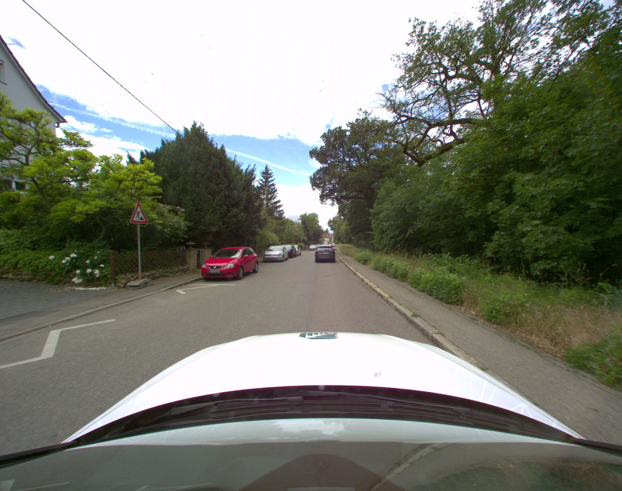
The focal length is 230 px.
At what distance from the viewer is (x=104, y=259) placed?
8.21 m

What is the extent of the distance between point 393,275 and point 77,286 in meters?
11.5

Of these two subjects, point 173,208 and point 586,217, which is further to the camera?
point 173,208

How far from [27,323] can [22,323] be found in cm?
8

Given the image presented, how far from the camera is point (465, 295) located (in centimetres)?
527

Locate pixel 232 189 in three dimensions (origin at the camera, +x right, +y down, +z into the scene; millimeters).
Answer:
(-5086, -3278, 14287)

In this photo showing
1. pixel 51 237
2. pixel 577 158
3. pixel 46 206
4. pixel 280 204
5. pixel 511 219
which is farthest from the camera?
pixel 280 204

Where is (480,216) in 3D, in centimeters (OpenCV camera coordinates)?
(696, -115, 985)

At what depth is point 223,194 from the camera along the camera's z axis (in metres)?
13.6

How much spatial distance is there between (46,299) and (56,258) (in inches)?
90.7

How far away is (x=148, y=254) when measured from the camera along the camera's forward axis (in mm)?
10258

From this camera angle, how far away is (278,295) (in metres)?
6.79

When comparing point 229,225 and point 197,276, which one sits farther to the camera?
point 229,225

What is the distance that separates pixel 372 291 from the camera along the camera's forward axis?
738 centimetres

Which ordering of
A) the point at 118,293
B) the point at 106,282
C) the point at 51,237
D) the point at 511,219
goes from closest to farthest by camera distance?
the point at 511,219, the point at 118,293, the point at 106,282, the point at 51,237

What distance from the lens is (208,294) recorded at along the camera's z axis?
7.23 meters

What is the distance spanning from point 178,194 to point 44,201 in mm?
5126

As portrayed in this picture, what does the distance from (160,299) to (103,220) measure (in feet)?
16.9

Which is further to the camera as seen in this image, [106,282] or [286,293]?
[106,282]

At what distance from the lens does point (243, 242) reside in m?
20.0

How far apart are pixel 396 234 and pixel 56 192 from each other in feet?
64.2

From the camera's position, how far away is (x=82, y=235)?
871 cm

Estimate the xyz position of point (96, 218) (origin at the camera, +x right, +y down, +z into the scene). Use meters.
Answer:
(-8.22, -0.96, 8.75)
